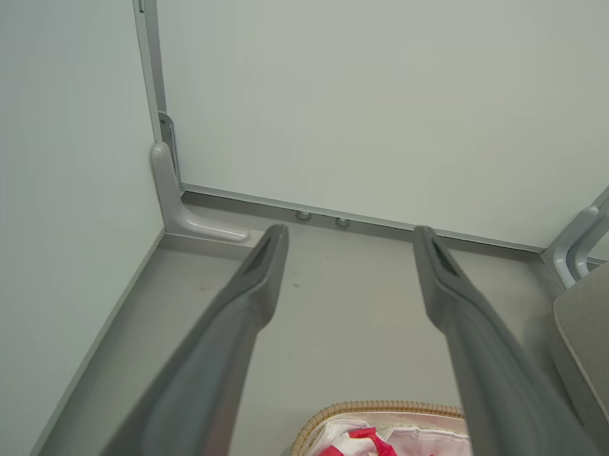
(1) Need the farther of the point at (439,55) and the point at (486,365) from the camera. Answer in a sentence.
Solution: The point at (439,55) is the farther one.
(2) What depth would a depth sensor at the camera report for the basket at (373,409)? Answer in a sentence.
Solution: It's 0.37 meters away.
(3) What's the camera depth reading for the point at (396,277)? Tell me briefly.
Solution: 0.72 meters from the camera.
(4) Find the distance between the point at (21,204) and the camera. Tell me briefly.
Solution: 0.29 meters.
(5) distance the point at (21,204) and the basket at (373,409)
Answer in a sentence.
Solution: The distance is about 0.42 meters.
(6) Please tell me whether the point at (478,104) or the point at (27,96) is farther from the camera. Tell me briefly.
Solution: Probably the point at (478,104).
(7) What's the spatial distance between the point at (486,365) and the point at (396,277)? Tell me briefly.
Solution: Just about 0.69 meters.
